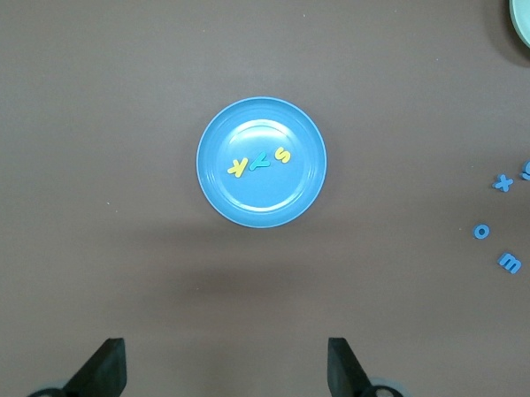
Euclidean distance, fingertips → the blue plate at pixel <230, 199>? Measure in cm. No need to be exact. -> ~39 centimetres
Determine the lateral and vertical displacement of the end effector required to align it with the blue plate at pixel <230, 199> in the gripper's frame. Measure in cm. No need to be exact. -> 2 centimetres left, then 6 centimetres up
